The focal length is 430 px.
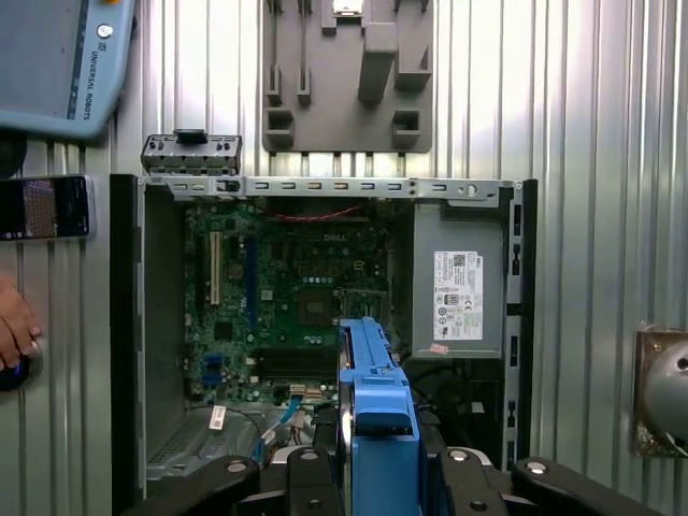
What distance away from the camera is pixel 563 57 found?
524mm

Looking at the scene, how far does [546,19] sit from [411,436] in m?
0.578

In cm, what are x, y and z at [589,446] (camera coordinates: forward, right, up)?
(53.7, 31.4, -23.4)

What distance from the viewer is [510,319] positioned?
1.185 ft

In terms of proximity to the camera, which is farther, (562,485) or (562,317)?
(562,317)

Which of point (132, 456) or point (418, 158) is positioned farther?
point (418, 158)

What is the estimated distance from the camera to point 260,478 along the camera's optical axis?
0.108 meters

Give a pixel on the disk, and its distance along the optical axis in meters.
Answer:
(374, 409), 0.130 meters

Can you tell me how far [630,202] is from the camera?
0.527m

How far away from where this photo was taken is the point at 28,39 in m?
0.491

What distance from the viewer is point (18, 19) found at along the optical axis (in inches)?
19.32

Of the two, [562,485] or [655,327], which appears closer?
[562,485]

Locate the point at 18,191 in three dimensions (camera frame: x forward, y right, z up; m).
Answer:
(0.512, -0.396, 0.087)

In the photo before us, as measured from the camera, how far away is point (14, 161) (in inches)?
20.41

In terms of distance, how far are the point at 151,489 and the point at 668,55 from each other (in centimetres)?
75.2

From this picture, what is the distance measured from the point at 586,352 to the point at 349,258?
0.323 meters

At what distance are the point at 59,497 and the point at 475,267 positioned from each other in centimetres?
58.7

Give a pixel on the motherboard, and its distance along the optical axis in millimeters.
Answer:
(289, 291), 509 millimeters

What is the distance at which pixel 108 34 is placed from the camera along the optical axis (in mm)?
485

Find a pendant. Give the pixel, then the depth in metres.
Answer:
[63, 55], 0.489 metres
